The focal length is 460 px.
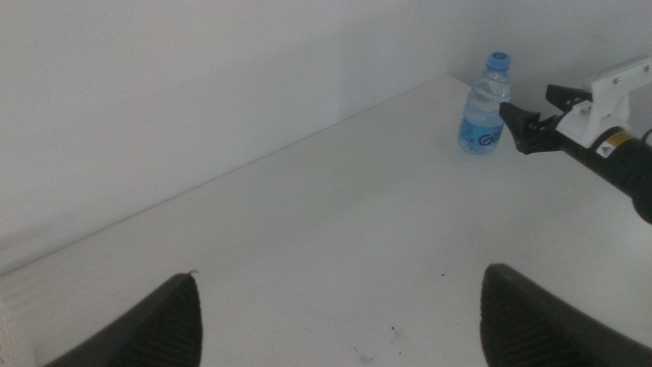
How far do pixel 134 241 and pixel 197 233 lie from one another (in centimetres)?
8.5

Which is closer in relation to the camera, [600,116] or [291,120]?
[600,116]

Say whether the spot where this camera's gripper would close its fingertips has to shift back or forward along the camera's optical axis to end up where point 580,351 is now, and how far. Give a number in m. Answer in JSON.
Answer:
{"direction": "back", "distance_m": 0.042}

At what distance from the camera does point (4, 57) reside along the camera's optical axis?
46.5 centimetres

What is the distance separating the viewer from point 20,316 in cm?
56.5

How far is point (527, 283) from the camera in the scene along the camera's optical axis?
103 mm

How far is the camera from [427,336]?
527 mm

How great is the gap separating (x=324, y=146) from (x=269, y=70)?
16.6 centimetres

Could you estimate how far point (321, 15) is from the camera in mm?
665

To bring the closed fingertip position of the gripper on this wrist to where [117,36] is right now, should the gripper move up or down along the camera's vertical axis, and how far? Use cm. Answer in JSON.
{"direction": "up", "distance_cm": 19.6}

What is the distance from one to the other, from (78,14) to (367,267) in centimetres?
43.6

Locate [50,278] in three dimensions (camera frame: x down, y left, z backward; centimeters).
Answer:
(12.1, 36.5, -60.3)

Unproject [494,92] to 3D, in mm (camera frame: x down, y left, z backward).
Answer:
(-137, -240, -676)

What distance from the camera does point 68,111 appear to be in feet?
1.76

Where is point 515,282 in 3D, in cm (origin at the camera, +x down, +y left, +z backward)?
(2.2, -4.1, -10.3)

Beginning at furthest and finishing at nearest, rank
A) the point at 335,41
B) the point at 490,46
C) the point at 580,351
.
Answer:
1. the point at 490,46
2. the point at 335,41
3. the point at 580,351

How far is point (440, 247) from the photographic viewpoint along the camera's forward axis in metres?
0.62

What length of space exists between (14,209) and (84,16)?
25.6 cm

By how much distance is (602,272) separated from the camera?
0.58m

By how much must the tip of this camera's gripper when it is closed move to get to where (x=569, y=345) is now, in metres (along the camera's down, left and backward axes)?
(-0.001, -0.038, 0.039)

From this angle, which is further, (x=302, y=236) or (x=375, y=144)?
(x=375, y=144)

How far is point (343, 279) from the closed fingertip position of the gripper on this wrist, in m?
0.47

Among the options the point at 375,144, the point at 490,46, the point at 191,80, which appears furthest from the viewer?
the point at 490,46

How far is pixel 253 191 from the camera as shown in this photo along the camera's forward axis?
2.314 feet

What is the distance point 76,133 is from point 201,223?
19.8 centimetres

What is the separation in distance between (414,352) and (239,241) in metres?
0.27
